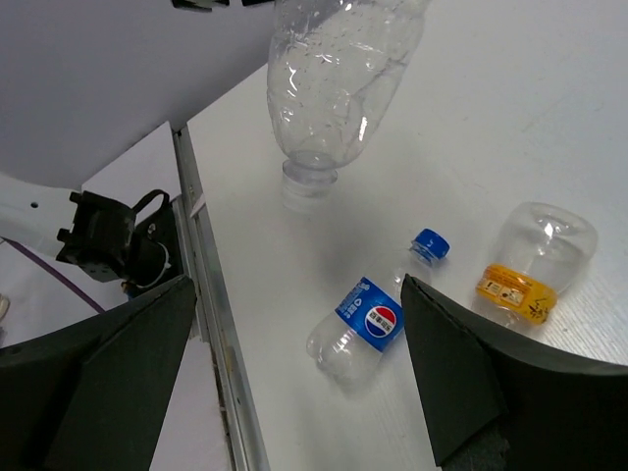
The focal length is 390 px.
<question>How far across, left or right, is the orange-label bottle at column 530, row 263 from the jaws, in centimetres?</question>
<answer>Right 18.3 cm.</answer>
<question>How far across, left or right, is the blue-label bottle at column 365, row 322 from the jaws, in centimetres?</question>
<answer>Right 4.9 cm.</answer>
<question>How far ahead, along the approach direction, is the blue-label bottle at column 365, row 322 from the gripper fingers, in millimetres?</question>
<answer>69 mm.</answer>
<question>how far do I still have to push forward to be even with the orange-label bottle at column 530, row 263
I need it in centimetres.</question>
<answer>10.3 cm.</answer>
